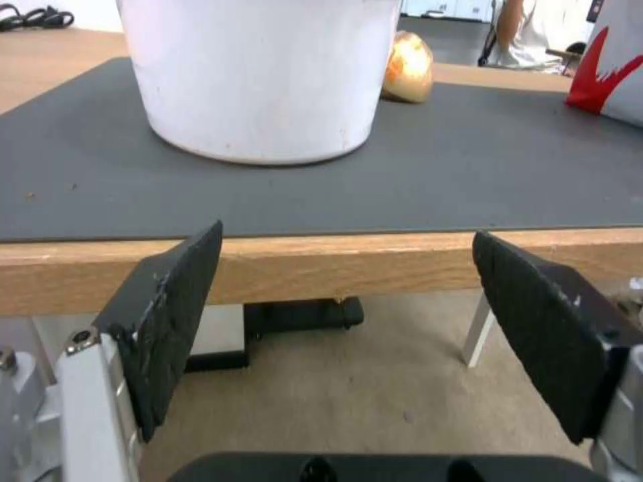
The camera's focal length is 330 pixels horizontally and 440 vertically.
Camera-to-point at x=324, y=158 range, in cm? Roughly is fine. Digits only.
Answer:
25
Camera-to-point at x=163, y=332 range, in cm? Roughly is fine. Digits only.
Answer:
9
Camera-to-point at x=453, y=329 range, in cm? Roughly is fine. Digits only.
Answer:
137
Camera-to-point at x=88, y=108 range, in cm? Roughly is fine. Digits only.
Answer:
29
Camera-to-point at x=163, y=112 range, in cm? Roughly is fine. Digits only.
Answer:
24
Camera-to-point at x=341, y=20 range, in cm? Roughly is fine. Digits only.
Answer:
20
